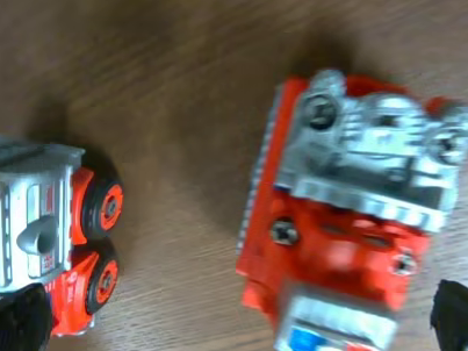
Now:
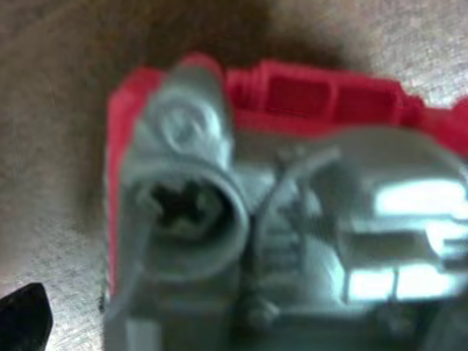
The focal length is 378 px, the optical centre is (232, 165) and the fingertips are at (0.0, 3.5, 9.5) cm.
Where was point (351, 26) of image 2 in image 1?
[395, 71]
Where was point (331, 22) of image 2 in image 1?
[385, 68]
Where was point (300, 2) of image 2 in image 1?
[370, 56]
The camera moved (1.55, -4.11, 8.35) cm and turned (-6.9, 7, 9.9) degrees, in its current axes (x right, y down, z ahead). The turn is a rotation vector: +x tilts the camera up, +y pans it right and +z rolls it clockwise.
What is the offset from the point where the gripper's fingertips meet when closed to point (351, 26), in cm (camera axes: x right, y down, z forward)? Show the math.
Same point in image 1: (395, 71)
Lens distortion: small
With the camera's turn undone = (395, 71) rotated by (6.9, -7, -9.9) degrees = (326, 3)
Shift in x = 326 − 351 = -25 px
Pixels from centre = 326 − 232 = 94 px
Depth = (focal length × move right − pixels from centre × move ahead) / shift = (378 × 1.55 − 94 × 8.35) / (-25) = (585.9 − 784.9) / (-25) = -199 / (-25) = 8.0 cm
Right of the camera = (x − centre x) × depth / focal length = (351 − 232) × 8.0 / 378 = 2.5 cm
Down from the camera = (y − centre y) × depth / focal length = (26 − 165) × 8.0 / 378 = -2.9 cm
Offset = (right, down, depth) − fingertips = (2.5, -2.9, 8.0) − (0.0, 3.5, 9.5) = (2.5, -6.4, -1.5) cm
Between the fingers? no
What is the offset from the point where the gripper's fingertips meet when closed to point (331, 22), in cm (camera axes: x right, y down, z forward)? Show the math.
Same point in image 1: (385, 68)
Lens distortion: small
With the camera's turn undone = (385, 68) rotated by (6.9, -7, -9.9) degrees = (316, 1)
Shift in y = 1 − 22 = -21 px
Pixels from centre = 1 − 165 = -164 px
Depth = (focal length × move down − pixels from centre × move ahead) / shift = (378 × (-4.11) − (-164) × 8.35) / (-21) = (-1553.58 − (-1369.4)) / (-21) = -184.18 / (-21) = 8.8 cm
Right of the camera = (x − centre x) × depth / focal length = (331 − 232) × 8.8 / 378 = 2.3 cm
Down from the camera = (y − centre y) × depth / focal length = (22 − 165) × 8.8 / 378 = -3.3 cm
Offset = (right, down, depth) − fingertips = (2.3, -3.3, 8.8) − (0.0, 3.5, 9.5) = (2.3, -6.8, -0.7) cm
Between the fingers? no
